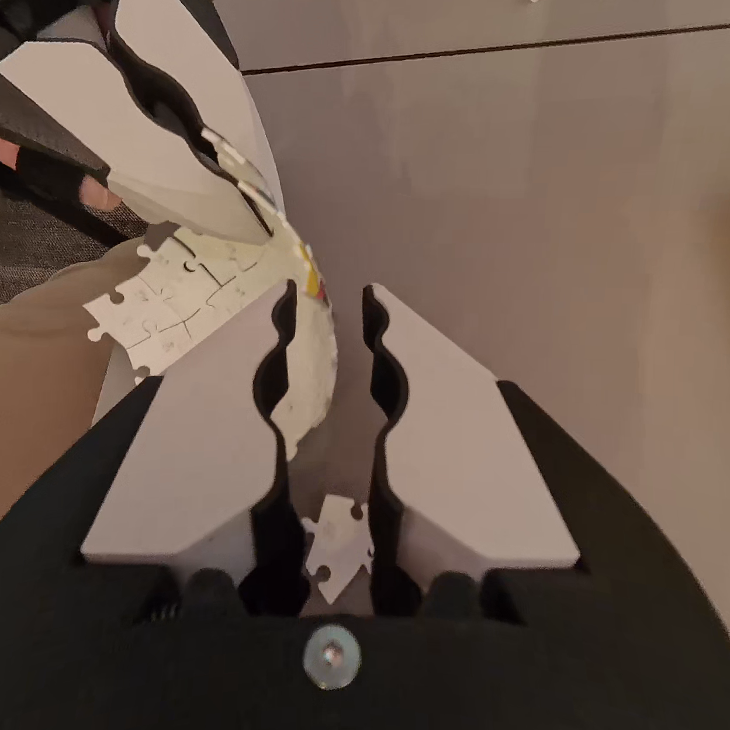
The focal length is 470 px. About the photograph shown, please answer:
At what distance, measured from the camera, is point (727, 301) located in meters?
0.171

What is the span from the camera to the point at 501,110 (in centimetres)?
20.5

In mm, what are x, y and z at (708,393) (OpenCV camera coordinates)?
(113, 8, 167)

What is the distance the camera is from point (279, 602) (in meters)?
0.184

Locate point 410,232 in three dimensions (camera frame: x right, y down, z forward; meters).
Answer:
(0.019, -0.059, 0.204)

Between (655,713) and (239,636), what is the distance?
0.145ft

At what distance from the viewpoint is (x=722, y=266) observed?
173mm

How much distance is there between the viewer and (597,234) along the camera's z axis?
0.185 metres

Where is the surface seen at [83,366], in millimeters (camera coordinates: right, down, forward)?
(-181, 0, 288)

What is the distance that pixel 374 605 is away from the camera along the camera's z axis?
177mm

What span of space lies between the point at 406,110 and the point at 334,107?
3.7 cm

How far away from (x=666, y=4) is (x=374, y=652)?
0.915 ft

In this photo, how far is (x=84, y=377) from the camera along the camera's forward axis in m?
0.286

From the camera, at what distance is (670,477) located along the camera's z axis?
0.541 feet

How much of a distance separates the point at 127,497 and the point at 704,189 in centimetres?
21.2

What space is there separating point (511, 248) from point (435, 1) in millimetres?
153

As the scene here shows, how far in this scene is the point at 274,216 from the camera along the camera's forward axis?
0.501 ft
